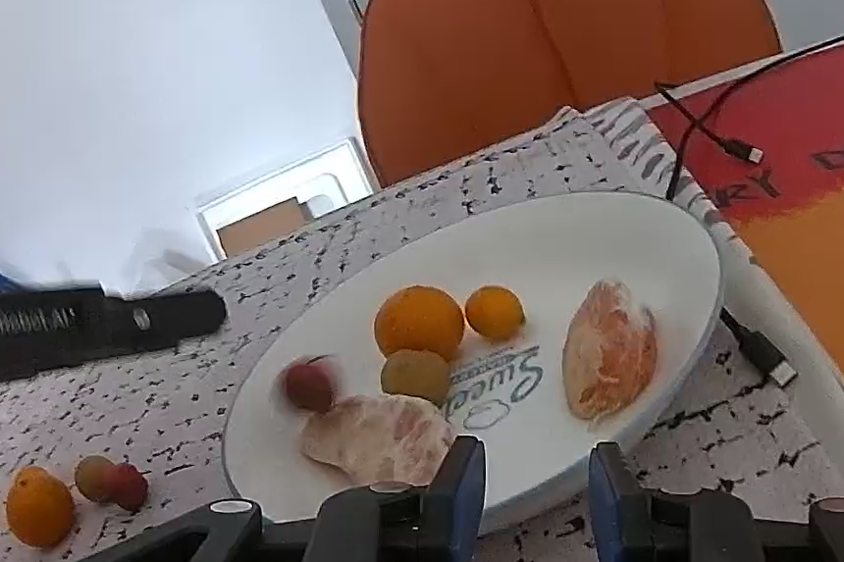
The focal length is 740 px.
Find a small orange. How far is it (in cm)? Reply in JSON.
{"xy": [420, 317], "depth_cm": 30.6}
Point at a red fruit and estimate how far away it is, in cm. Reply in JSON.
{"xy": [126, 485], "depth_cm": 31.3}
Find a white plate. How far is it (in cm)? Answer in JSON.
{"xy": [556, 246], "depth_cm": 34.3}
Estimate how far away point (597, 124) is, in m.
0.549
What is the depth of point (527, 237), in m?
0.353
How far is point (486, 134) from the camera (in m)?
0.797
